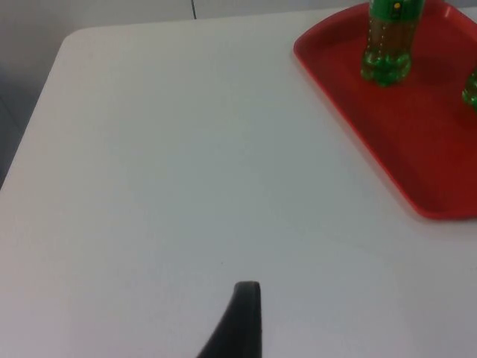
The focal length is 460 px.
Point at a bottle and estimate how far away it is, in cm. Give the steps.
Position in the image: (393, 18)
Edges: (368, 37), (411, 44)
Apparent size = √((411 - 368)² + (44 - 37)²) = 44 px
Actual size ≈ 5.2 cm
Depth = focal length × actual size / apparent size = 460 × 5.2 / 44 = 54.4 cm
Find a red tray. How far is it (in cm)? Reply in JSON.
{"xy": [416, 126], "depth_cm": 54.6}
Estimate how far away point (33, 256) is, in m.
0.472
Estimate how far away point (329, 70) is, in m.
0.628
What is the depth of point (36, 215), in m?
0.507
